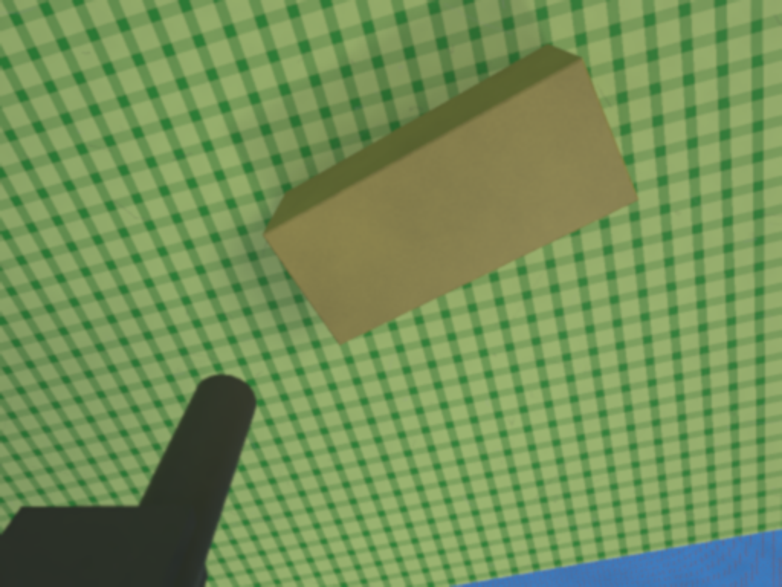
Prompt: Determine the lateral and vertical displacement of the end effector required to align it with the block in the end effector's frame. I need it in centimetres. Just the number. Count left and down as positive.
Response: [+0.4, -0.7]

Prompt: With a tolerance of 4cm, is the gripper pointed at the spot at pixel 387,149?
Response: Yes.

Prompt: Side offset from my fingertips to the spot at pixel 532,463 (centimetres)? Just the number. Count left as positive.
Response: -4.0

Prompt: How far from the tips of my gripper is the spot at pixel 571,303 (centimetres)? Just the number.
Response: 14.0

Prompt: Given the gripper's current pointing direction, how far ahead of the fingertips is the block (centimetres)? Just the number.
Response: 8.3

